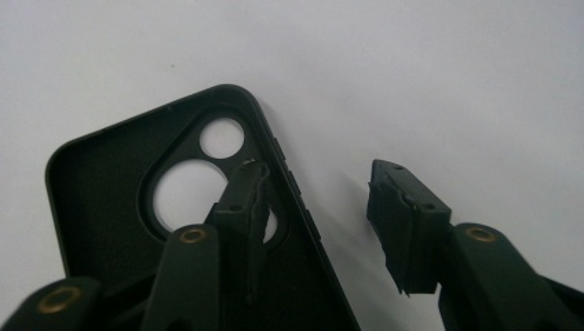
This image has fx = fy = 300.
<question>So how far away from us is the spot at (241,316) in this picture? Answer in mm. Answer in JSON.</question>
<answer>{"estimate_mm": 87}</answer>
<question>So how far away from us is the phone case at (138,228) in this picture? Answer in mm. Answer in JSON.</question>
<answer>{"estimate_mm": 106}</answer>
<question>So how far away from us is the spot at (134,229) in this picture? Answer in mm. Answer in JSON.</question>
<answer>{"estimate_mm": 107}</answer>
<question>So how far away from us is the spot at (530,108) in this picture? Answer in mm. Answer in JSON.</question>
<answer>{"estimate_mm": 128}</answer>
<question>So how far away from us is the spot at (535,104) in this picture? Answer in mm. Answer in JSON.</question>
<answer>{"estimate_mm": 129}</answer>
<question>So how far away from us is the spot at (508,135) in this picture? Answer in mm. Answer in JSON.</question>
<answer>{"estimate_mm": 124}</answer>
